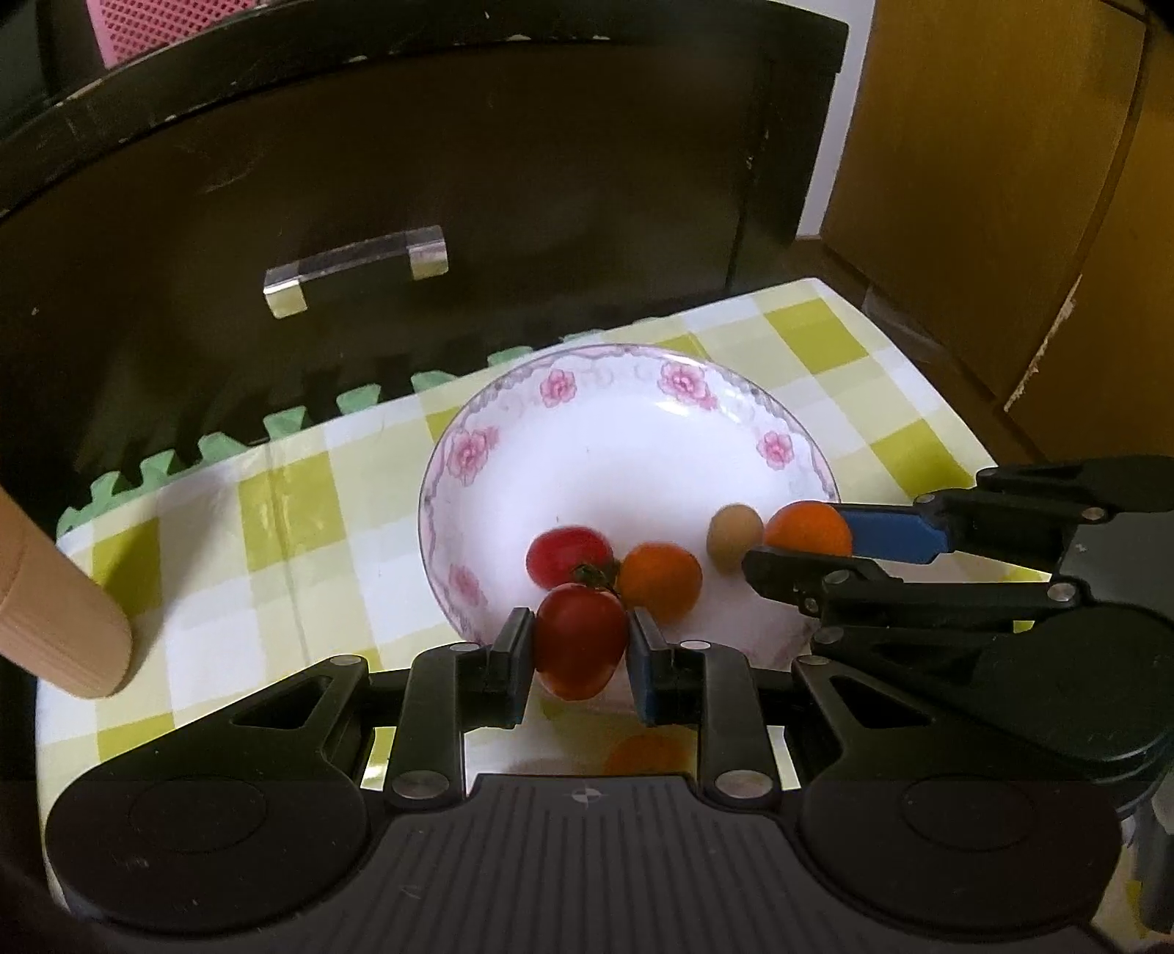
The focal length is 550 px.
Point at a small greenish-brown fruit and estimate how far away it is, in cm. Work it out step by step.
Position in the image: (734, 534)
Endpoints: (711, 562), (754, 509)
Apparent size = √((754 − 711)² + (562 − 509)²) = 68 px
Real size ≈ 2.9 cm
Distance from the camera = focal length × real size / apparent size = 550 × 2.9 / 68 = 23.5 cm
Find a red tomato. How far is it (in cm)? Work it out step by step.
Position in the image: (569, 555)
Endpoints: (526, 570), (604, 537)
Apparent size = √((604 − 526)² + (570 − 537)²) = 85 px
Real size ≈ 3.4 cm
Distance from the camera = focal length × real size / apparent size = 550 × 3.4 / 85 = 22.0 cm
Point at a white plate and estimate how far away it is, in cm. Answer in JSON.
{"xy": [632, 448], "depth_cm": 27.3}
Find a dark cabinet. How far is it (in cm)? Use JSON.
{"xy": [514, 184], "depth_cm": 23.8}
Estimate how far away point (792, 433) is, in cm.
25.1
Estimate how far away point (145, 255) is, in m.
0.178
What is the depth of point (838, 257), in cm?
81.2
